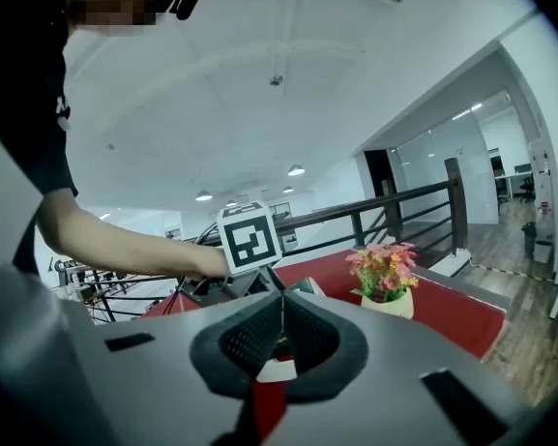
how far away is the point at 338,141 from the camera in this shot
I need it in m.
Around 3.43 m.
How far does the point at 192,234 lie from the point of view of this shot, in m?
Around 5.73 m.
Along the viewing direction, how far away is the point at 319,323, in m?
Around 0.07 m.
What's the camera's distance to the point at 355,341, in m?
Around 0.05 m.
Camera distance of the point at 394,173, in m?
Around 3.54 m.
I want to know how far the point at 269,130 is from the camera. I need it in m.
Around 3.45 m.
